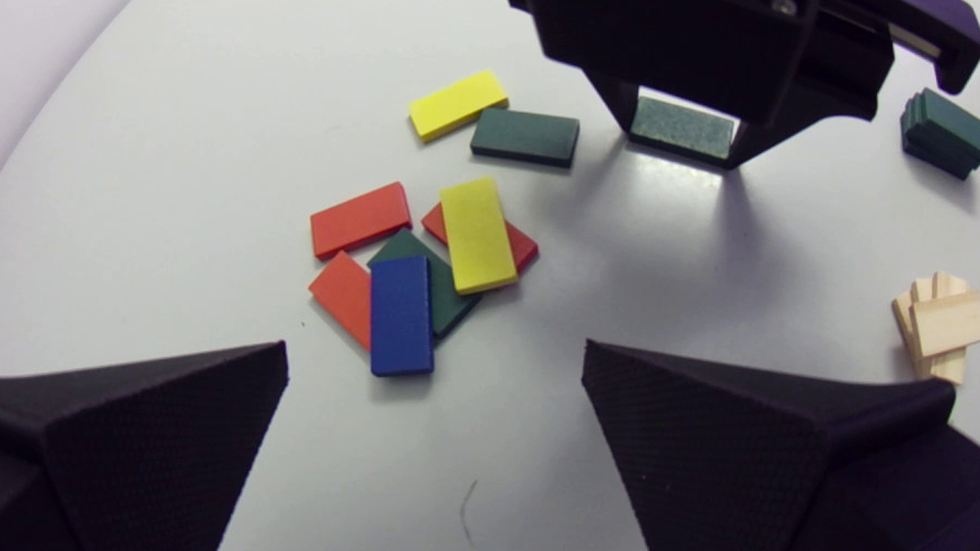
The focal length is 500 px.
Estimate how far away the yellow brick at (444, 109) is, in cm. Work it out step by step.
Physical span ≈ 4.2 cm
Opposite edges: (414, 124), (499, 85)
Span in the image = √((499 - 414)² + (124 - 85)²) = 94 px
Depth = focal length · physical span / span in the image = 500 · 4.2 / 94 = 22.3 cm
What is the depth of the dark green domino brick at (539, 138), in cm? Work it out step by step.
Physical span ≈ 4.1 cm
Opposite edges: (476, 129), (574, 144)
Span in the image = √((574 - 476)² + (144 - 129)²) = 99 px
Depth = focal length · physical span / span in the image = 500 · 4.1 / 99 = 20.7 cm
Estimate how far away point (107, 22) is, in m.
0.460
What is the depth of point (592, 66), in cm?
7.8
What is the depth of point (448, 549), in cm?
13.6
